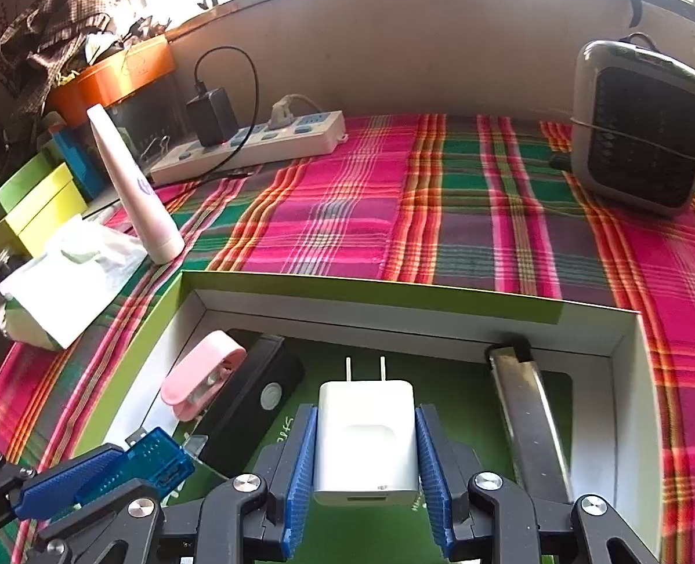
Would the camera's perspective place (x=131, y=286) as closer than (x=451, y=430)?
No

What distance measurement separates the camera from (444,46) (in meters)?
0.37

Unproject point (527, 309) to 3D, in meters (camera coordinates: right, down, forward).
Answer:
(0.077, 0.010, 0.138)

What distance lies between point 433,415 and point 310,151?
1.047ft

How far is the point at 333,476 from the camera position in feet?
0.31

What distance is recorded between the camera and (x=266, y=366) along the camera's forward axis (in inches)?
5.87

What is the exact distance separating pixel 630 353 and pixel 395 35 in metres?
0.45

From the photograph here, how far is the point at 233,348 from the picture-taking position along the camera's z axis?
0.548 ft

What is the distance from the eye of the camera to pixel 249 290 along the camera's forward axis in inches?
7.47

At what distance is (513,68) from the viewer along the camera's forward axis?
352 mm

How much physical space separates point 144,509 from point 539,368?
16.2 cm

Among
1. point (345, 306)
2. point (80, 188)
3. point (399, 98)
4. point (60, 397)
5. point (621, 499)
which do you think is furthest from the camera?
point (80, 188)

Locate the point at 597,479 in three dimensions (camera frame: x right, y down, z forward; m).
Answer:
(0.103, 0.078, 0.103)

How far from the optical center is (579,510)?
0.181 feet

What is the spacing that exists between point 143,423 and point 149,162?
51.3 centimetres

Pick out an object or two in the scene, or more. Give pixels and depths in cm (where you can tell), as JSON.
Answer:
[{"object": "metal bar", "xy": [528, 423], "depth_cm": 12.0}, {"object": "white plug charger", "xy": [366, 437], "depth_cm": 10.2}, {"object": "small grey heater", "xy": [641, 124]}, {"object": "pink clip", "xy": [203, 377], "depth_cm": 15.4}]

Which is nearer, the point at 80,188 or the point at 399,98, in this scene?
the point at 399,98

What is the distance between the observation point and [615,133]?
19.3 cm
